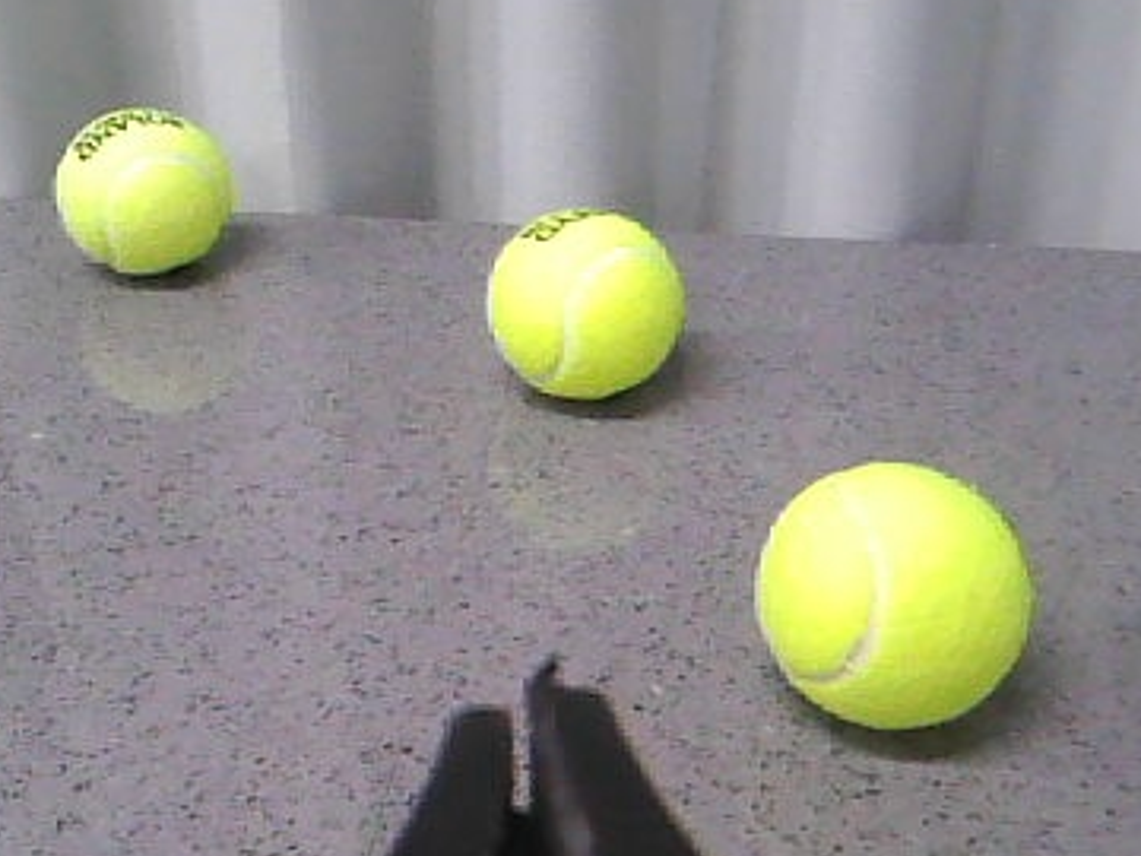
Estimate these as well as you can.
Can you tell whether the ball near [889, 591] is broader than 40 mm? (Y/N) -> Y.
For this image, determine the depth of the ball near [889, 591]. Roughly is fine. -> The ball near [889, 591] sits about 365 mm away.
